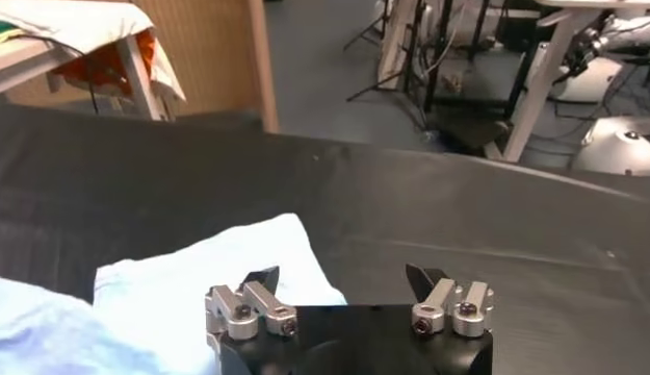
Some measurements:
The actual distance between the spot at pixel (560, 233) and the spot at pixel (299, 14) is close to 414.9 centimetres.
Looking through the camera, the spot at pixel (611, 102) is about 225.0 centimetres away.
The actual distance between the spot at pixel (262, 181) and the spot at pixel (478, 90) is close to 241.7 centimetres.
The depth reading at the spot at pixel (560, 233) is 30.2 centimetres.
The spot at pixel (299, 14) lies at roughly 389.8 centimetres from the camera.
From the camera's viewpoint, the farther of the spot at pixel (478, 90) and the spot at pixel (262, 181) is the spot at pixel (478, 90).
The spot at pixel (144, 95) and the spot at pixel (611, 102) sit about 275.2 centimetres from each other.
